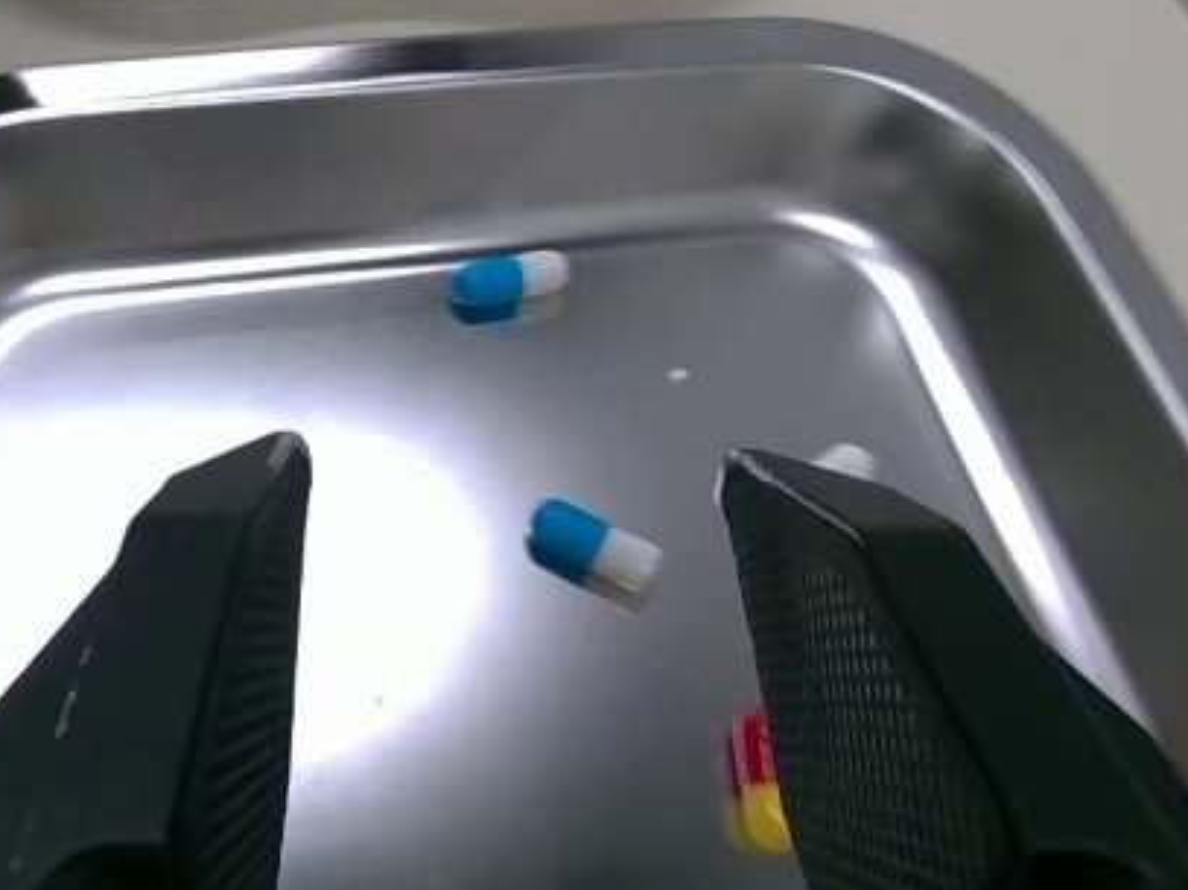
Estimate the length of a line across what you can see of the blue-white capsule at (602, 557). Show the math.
Actual size ≈ 2.1 cm
Edges: (530, 522), (653, 583)
Size in pixels = √((653 − 530)² + (583 − 522)²) = 137 px
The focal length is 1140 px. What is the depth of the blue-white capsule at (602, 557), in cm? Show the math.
Distance from the camera = focal length × actual size ÷ size in pixels = 1140 × 2.1 ÷ 137 = 17.5 cm
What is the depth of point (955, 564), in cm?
7.3
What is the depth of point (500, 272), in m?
0.191
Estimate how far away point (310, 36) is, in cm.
22.5
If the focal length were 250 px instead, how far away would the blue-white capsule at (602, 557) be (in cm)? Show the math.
Distance from the camera = focal length × actual size ÷ size in pixels = 250 × 2.1 ÷ 137 = 3.8 cm
